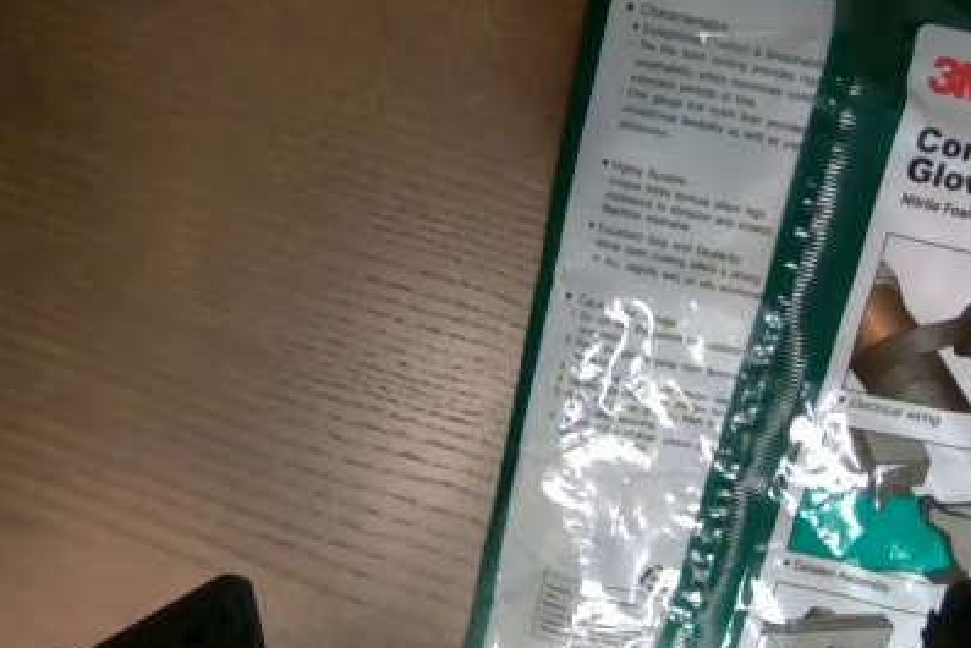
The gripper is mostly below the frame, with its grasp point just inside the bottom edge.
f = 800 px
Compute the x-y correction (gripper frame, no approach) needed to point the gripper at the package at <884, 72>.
right: 2.6 inches, up: 1.9 inches
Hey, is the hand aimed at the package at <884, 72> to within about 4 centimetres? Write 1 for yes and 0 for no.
0
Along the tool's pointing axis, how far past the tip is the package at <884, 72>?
approx. 4.5 inches
